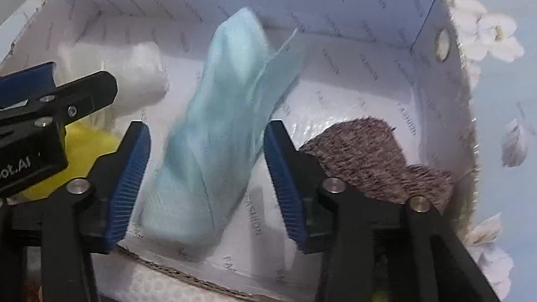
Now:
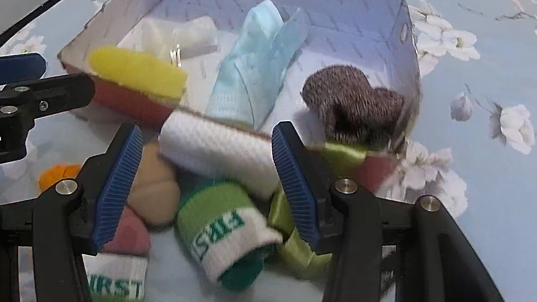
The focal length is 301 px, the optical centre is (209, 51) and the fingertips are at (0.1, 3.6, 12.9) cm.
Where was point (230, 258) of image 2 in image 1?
out of view
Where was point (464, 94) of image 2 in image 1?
[518, 121]
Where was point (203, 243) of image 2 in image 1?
out of view
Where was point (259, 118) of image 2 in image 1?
[222, 216]
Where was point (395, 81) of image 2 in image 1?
[429, 117]
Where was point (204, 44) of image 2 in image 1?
[146, 89]
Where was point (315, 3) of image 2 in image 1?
[303, 0]
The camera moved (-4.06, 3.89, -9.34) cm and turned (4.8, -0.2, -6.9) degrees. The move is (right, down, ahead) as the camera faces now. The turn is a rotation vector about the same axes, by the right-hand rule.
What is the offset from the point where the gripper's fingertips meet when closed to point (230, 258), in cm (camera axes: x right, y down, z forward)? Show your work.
Same point in image 1: out of view, so can't triangulate
Depth ≈ 12.7 cm
Right of the camera ≈ 1.1 cm
Down from the camera ≈ 10.6 cm
Offset = (right, down, depth) - fingertips = (1.1, 10.6, 12.7) - (0.1, 3.6, 12.9) = (1.0, 7.0, -0.2) cm
Between the fingers? no
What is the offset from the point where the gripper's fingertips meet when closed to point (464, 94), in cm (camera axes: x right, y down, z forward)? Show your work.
Same point in image 1: (518, 121)
Lens distortion: too large to triangulate
Depth ≈ 20.2 cm
Right of the camera ≈ 23.7 cm
Down from the camera ≈ 4.0 cm
Offset = (right, down, depth) - fingertips = (23.7, 4.0, 20.2) - (0.1, 3.6, 12.9) = (23.6, 0.4, 7.3) cm
Between the fingers? no
